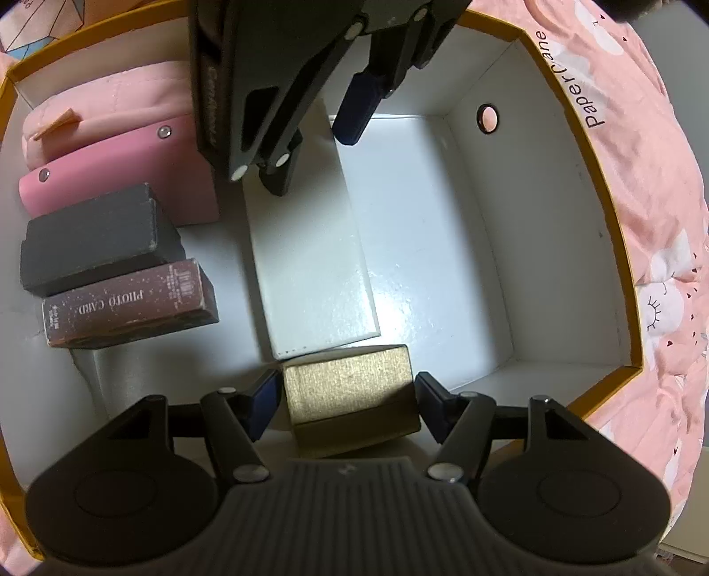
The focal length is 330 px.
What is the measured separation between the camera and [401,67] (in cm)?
11.3

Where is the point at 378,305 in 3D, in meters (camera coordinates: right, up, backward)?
(0.020, -0.004, -0.217)

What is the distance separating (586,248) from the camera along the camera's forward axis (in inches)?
6.05

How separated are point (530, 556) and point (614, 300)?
0.164m

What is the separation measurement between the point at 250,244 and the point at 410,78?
0.502ft

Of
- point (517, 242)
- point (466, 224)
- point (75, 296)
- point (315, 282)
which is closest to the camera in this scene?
point (75, 296)

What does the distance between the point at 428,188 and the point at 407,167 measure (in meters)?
0.022

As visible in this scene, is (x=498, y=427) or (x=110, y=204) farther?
(x=110, y=204)

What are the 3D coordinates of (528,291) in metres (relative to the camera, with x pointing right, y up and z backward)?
(0.127, 0.005, -0.209)

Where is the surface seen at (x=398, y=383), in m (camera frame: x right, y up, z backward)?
(0.020, -0.034, -0.129)

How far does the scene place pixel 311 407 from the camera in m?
0.121

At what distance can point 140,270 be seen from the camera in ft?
0.421

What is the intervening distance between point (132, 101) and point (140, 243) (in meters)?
0.073

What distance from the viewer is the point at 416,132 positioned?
0.779 feet

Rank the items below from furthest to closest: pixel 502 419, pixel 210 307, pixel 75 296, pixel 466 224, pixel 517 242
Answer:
pixel 466 224 → pixel 517 242 → pixel 210 307 → pixel 75 296 → pixel 502 419

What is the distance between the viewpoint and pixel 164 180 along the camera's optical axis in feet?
0.447

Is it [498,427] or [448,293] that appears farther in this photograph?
[448,293]

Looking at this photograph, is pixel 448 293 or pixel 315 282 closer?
pixel 315 282

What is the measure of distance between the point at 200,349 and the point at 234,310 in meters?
0.032

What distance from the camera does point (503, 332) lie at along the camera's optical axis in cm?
23.6

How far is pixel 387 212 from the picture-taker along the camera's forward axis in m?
0.226

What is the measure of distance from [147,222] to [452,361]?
20.6 centimetres

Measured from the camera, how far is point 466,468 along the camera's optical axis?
0.191ft
